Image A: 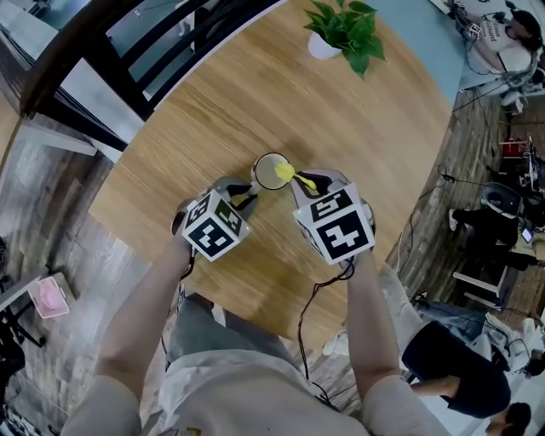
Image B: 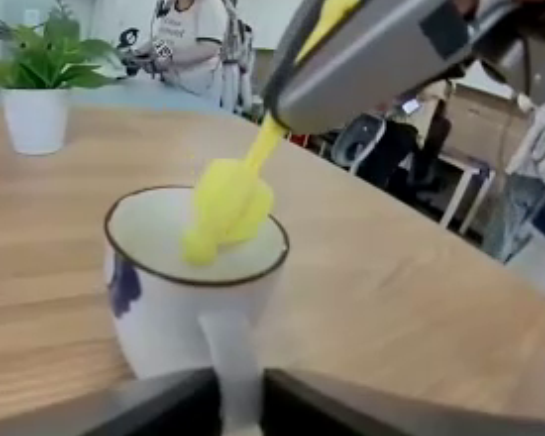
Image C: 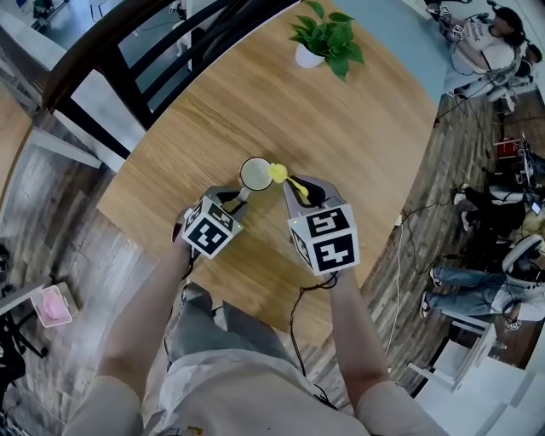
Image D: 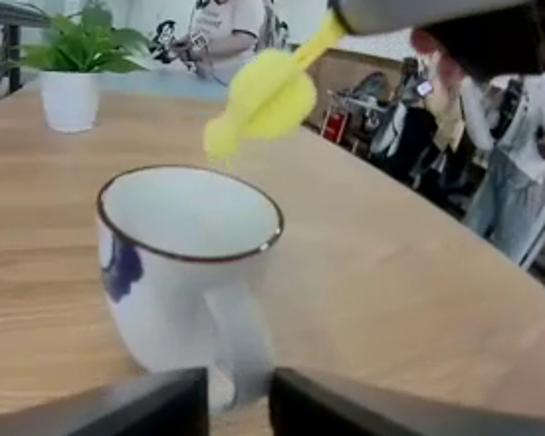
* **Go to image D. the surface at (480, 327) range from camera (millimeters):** 261
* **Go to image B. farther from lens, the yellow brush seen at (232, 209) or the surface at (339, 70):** yellow brush seen at (232, 209)
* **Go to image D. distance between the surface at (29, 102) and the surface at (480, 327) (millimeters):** 878
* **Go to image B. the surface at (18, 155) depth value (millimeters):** 349
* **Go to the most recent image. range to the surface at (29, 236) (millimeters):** 201
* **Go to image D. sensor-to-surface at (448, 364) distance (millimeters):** 212
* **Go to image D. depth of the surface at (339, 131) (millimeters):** 4622
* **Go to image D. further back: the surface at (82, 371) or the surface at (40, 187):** surface at (40, 187)
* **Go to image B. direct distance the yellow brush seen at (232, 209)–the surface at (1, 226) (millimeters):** 241
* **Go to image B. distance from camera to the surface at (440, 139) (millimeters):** 2465
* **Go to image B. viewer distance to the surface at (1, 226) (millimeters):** 213
